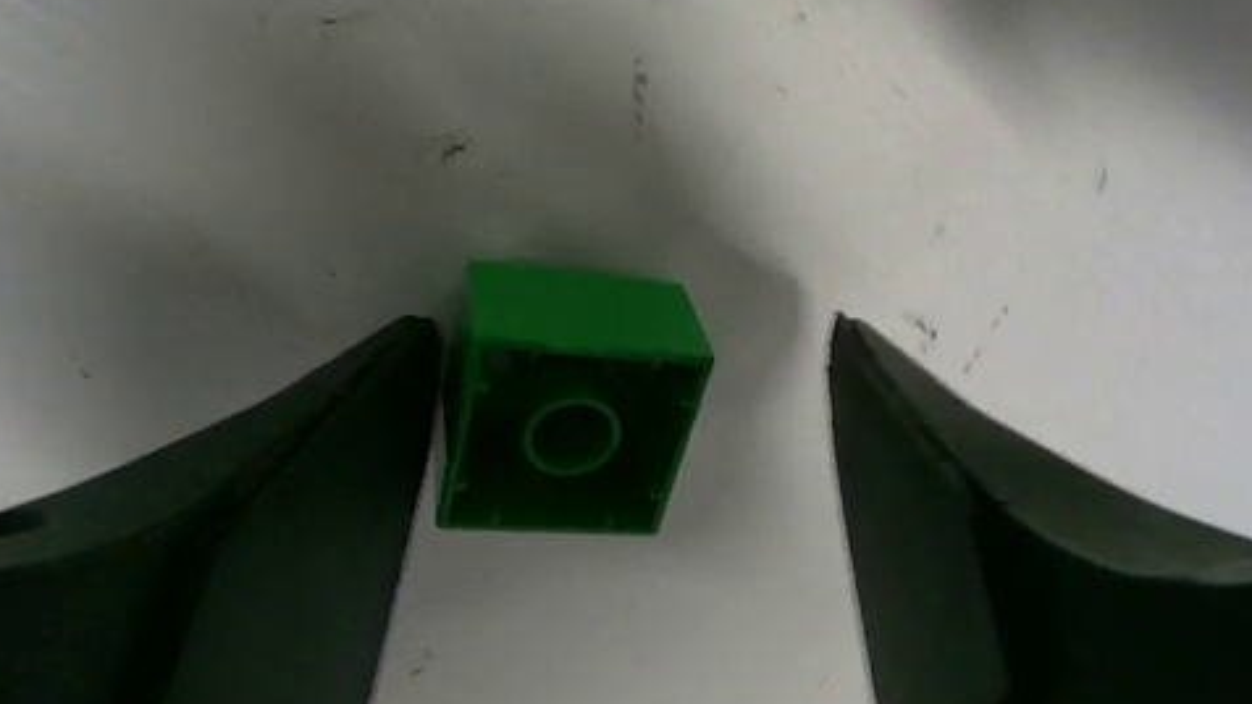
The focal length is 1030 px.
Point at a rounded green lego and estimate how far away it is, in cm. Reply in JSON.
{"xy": [570, 434], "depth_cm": 14.2}
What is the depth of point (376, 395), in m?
0.122
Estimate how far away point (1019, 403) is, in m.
0.184
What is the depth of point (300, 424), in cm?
10.0
